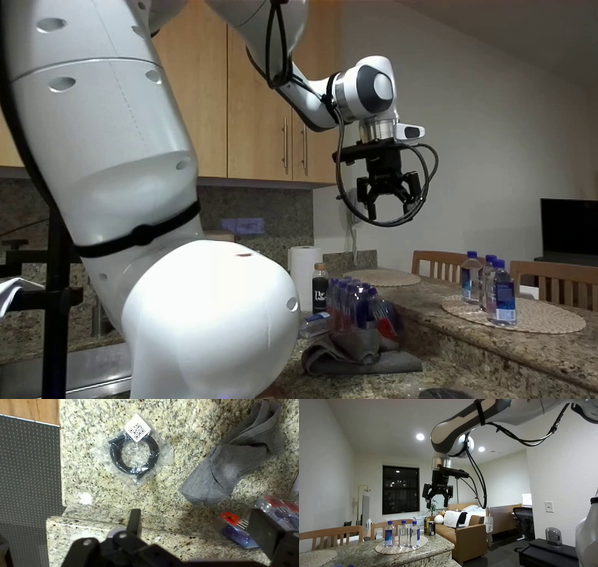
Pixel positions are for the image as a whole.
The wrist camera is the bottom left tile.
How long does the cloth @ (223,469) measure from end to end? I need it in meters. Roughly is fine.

Estimated 0.32 meters.

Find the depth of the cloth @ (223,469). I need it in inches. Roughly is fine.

About 20 inches.

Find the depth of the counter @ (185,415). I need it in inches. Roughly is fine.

It's roughly 20 inches from the lens.

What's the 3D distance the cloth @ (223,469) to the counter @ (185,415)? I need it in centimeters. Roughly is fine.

Around 17 centimeters, point to point.

